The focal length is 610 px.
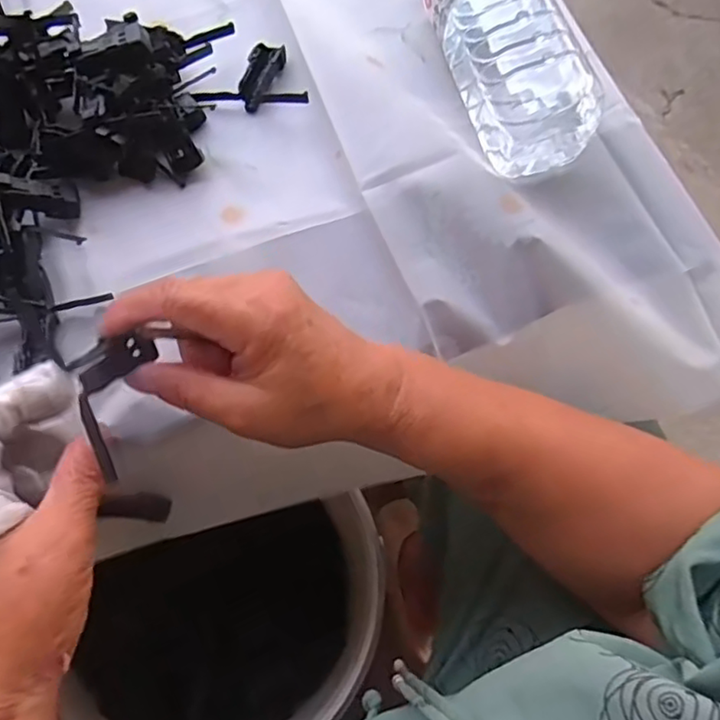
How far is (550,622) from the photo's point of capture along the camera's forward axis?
0.375 metres

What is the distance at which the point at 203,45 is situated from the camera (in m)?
0.403

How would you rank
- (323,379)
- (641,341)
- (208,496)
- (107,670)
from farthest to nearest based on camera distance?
(107,670), (208,496), (641,341), (323,379)

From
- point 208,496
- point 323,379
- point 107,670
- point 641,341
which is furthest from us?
point 107,670

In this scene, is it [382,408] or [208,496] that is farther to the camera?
[208,496]

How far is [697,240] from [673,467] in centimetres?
13.6

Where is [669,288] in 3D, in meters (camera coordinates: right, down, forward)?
(0.171, -0.040, 0.362)

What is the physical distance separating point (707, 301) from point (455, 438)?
0.181m

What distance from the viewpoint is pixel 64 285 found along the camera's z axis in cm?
35.1

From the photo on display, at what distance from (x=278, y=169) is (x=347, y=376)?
0.598ft

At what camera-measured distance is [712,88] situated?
1121 mm

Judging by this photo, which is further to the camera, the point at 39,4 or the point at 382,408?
the point at 39,4

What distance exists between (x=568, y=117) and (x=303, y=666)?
495mm

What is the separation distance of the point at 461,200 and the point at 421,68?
0.378 ft

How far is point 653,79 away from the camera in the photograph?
45.01 inches

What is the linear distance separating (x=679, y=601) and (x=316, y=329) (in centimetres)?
18.7

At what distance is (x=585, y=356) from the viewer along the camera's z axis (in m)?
0.358

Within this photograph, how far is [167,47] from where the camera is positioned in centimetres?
38.5

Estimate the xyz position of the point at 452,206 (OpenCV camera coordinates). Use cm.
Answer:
(5.3, -9.0, 36.5)

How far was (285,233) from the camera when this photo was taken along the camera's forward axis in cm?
36.7

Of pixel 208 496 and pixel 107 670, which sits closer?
pixel 208 496

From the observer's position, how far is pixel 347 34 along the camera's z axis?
41.1cm

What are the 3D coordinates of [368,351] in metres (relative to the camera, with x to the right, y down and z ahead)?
(0.003, -0.004, 0.283)
